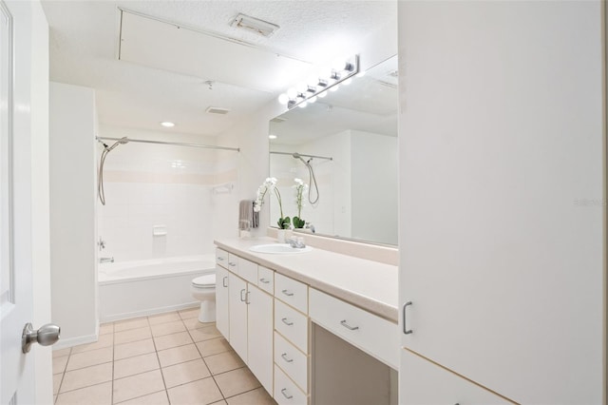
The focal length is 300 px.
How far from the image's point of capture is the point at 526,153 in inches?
24.2

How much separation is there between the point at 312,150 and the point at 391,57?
95cm

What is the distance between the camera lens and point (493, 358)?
2.21 ft

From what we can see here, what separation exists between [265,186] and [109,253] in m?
2.62

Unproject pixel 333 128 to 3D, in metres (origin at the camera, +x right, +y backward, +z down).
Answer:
(0.22, -2.22, -0.54)

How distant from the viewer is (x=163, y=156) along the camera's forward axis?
4355 millimetres

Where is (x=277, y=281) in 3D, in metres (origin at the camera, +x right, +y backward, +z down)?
(-0.14, -1.64, 0.43)

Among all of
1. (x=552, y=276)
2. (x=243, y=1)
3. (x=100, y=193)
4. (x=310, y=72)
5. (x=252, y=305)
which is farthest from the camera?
(x=100, y=193)

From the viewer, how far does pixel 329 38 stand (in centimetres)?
187

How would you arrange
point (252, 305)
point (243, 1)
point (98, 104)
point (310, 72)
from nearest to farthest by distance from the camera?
point (243, 1)
point (252, 305)
point (310, 72)
point (98, 104)

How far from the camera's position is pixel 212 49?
2000mm

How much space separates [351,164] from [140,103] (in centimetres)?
237

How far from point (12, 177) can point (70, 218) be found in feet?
7.87

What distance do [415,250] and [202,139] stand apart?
4438 mm

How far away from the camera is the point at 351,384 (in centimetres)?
152

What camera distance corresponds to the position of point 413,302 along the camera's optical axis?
2.78 ft

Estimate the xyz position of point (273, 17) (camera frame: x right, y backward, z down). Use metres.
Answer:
(-0.17, -1.66, -1.01)

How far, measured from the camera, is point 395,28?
1.66m

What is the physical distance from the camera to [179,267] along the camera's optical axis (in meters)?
4.09

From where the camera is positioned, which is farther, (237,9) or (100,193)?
(100,193)

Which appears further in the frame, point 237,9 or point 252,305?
point 252,305

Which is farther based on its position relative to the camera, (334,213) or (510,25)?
(334,213)

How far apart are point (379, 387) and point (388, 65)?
70.5 inches
